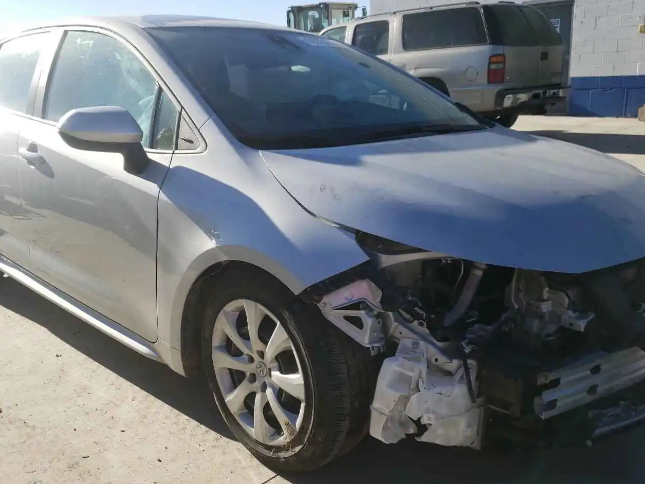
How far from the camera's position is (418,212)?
2239 millimetres

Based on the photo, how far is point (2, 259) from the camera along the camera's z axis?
165 inches

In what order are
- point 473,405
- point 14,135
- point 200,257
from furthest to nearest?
point 14,135, point 200,257, point 473,405

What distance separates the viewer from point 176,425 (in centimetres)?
305

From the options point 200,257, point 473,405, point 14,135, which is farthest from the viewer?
point 14,135

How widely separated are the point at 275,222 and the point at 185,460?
1.12m

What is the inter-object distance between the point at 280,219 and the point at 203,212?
0.37 metres

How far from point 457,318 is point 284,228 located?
2.23 ft

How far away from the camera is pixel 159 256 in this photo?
278cm

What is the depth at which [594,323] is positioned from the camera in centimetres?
234

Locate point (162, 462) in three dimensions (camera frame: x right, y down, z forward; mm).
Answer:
(-654, 904, 2777)

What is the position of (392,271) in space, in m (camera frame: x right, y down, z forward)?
(0.25, 0.10, 2.42)

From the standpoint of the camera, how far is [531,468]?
2692 millimetres

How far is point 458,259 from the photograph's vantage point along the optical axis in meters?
2.26

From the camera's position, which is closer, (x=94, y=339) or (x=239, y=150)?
(x=239, y=150)

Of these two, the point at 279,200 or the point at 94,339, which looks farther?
the point at 94,339

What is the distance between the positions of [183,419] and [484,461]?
1346mm

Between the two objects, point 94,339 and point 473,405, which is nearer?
point 473,405

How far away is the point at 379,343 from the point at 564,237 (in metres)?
0.69

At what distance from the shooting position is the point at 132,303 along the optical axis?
301 cm

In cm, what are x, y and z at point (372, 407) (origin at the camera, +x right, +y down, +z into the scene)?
(17, 56, 231)

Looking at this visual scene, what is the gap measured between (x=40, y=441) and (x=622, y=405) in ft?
7.79

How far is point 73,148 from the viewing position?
10.1ft
